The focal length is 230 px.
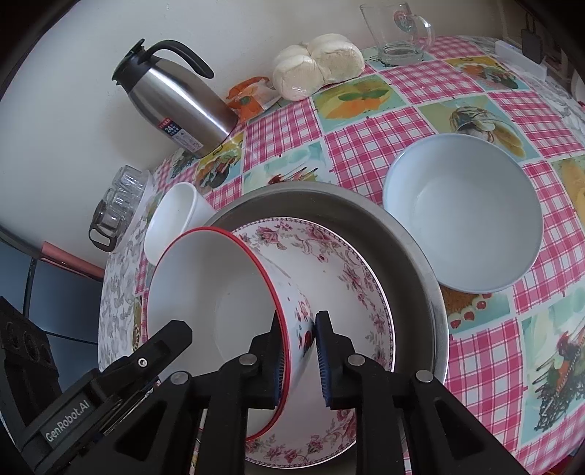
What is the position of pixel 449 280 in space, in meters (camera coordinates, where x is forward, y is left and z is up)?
(0.107, -0.088, -0.013)

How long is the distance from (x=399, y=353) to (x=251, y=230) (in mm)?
135

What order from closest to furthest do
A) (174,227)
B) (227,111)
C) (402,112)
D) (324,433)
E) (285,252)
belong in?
(324,433), (285,252), (402,112), (174,227), (227,111)

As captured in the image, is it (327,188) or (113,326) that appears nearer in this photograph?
(327,188)

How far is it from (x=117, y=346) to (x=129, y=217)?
0.34m

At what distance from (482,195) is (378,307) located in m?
0.12

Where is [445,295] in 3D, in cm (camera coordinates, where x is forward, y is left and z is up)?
(14.0, -11.2, -2.8)

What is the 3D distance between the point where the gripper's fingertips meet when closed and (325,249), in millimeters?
49

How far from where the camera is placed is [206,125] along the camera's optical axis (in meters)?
0.34

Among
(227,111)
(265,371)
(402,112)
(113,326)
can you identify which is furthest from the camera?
(113,326)

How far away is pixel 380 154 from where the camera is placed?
0.20 m

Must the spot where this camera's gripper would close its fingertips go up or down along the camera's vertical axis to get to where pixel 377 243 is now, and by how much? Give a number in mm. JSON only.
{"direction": "up", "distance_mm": 44}

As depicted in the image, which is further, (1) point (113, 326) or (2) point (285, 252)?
(1) point (113, 326)

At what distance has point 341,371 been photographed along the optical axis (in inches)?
2.89

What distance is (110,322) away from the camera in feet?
1.36

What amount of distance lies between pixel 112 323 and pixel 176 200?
15.66 inches

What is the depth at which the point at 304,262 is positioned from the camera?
16.3 cm

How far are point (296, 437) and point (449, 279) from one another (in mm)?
143

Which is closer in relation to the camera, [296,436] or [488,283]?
[488,283]

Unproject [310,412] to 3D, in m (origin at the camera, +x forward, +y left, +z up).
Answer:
(0.127, -0.009, -0.106)

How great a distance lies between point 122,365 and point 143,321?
1.029ft

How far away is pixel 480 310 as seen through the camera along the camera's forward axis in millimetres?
122

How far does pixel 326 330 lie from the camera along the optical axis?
0.10 meters

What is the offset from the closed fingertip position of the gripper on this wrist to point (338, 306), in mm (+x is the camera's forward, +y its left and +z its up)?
(15, -26, 4)

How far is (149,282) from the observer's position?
344 millimetres

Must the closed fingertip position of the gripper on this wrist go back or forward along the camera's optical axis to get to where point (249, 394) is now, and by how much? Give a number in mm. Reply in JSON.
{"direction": "back", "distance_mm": 66}

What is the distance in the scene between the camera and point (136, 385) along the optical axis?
3.14 inches
